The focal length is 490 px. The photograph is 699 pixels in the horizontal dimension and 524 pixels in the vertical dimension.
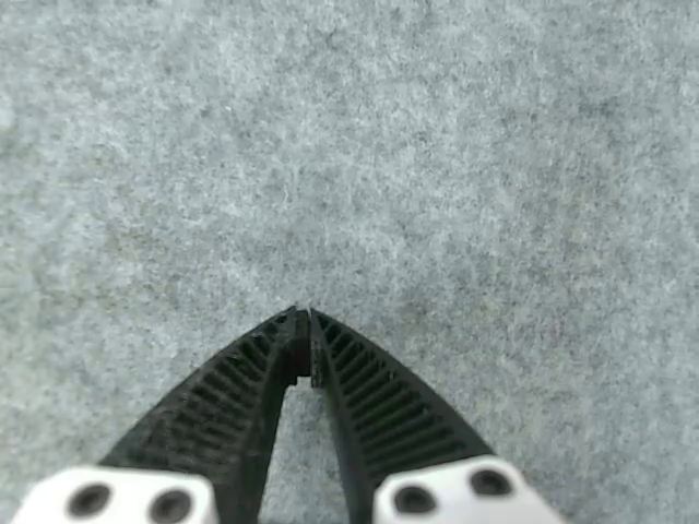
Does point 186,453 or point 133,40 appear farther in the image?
point 133,40

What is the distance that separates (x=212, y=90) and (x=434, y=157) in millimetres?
65

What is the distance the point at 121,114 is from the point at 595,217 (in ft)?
0.46

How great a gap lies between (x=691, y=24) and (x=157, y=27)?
0.544ft

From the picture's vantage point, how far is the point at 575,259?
0.15 meters

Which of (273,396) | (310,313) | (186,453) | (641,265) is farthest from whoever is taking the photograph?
(641,265)

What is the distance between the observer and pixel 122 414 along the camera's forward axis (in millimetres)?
133

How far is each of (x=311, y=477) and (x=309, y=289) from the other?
5.2 centimetres

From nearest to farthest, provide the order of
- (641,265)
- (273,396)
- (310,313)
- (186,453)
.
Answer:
1. (186,453)
2. (273,396)
3. (310,313)
4. (641,265)

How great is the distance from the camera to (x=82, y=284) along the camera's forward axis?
13.3cm

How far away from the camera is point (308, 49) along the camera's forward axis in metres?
0.14

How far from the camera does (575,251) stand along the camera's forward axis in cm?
15.0

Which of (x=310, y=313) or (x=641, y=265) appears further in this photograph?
(x=641, y=265)

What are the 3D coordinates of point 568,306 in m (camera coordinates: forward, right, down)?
(0.149, 0.067, 0.015)

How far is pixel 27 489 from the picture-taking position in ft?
0.43

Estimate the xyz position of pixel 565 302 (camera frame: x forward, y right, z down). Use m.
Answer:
(0.149, 0.066, 0.014)

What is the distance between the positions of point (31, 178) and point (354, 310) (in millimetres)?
94

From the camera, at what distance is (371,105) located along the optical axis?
14.2 cm

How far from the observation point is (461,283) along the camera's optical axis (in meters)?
0.14

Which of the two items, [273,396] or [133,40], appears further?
[133,40]

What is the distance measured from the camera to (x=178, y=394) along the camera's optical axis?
97mm

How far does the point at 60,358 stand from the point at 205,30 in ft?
0.32

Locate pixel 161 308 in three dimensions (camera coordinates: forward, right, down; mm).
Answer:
(135, -50, 14)
